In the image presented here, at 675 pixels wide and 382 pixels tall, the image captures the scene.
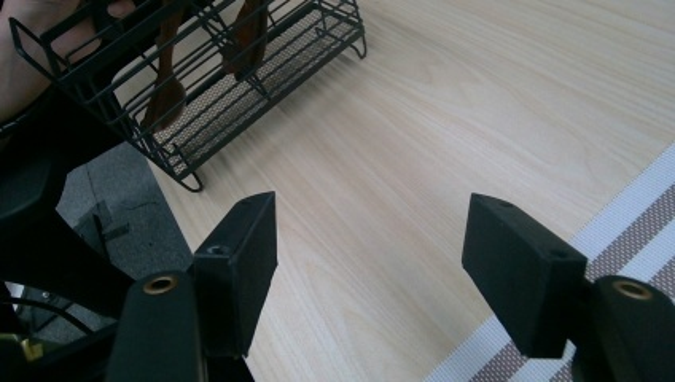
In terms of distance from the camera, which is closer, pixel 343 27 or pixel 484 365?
pixel 484 365

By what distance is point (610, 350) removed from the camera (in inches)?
2.11

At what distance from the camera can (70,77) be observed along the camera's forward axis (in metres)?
0.189

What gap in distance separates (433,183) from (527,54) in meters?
0.134

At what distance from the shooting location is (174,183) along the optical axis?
31.4 centimetres

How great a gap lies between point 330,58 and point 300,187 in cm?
11.3

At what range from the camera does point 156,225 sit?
118.4 cm

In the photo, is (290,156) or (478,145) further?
(290,156)

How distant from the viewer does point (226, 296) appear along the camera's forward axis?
0.069 meters

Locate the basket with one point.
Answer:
[198,72]

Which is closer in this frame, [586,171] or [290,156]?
[586,171]

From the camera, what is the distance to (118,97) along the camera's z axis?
41.8 cm

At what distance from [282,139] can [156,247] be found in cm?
102.5

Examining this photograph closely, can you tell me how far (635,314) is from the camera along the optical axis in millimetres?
57

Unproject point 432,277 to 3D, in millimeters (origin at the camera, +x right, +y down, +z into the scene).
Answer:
(57, 52, 208)

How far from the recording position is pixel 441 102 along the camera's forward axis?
0.270m

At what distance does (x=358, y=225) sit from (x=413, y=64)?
15.5 cm

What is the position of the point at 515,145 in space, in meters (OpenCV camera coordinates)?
(0.121, -0.031, 0.234)
